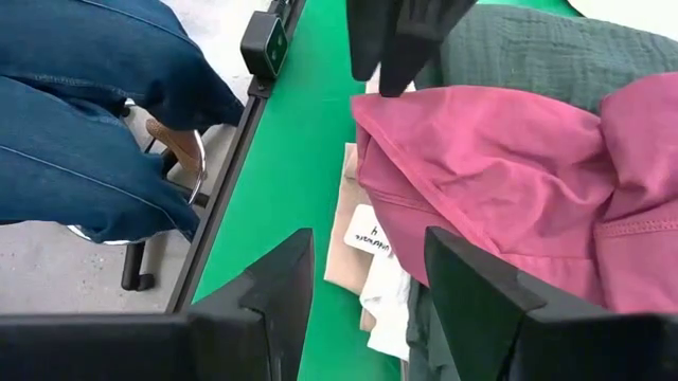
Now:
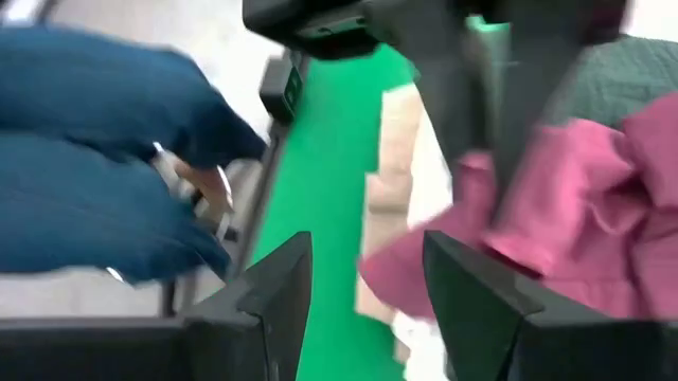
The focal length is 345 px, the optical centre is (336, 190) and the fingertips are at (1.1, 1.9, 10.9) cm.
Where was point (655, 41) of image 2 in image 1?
[641, 32]
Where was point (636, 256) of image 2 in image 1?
[598, 235]
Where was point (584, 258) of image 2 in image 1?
[550, 234]
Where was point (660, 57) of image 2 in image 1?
[646, 49]
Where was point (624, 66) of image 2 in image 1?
[610, 53]
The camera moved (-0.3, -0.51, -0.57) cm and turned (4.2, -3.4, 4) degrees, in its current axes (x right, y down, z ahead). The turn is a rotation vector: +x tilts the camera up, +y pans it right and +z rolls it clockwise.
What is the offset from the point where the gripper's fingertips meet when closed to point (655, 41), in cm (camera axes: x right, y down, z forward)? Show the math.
Same point in image 1: (641, 32)
Lens distortion: small
Without the rotation = (641, 32) rotated by (-4.2, 3.4, -4) degrees = (657, 32)
Shift in y = 32 − 41 = -9 px, too small to triangulate
Depth by eye ≈ 23.0 cm
Right of the camera ≈ 21.5 cm
Down from the camera ≈ -10.0 cm
Offset = (right, down, depth) − fingertips = (21.5, -10.0, 23.0) − (1.1, 1.9, 10.9) = (20.4, -11.9, 12.1) cm
Between the fingers? no
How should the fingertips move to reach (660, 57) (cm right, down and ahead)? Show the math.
Same point in image 1: (646, 49)
Lens distortion: small
Without the rotation = (646, 49) rotated by (-4.2, 3.4, -4) degrees = (665, 48)
Shift in y = 48 − 57 = -9 px, too small to triangulate
Depth by eye ≈ 22.0 cm
Right of the camera ≈ 20.9 cm
Down from the camera ≈ -8.5 cm
Offset = (right, down, depth) − fingertips = (20.9, -8.5, 22.0) − (1.1, 1.9, 10.9) = (19.8, -10.4, 11.1) cm
Between the fingers? no
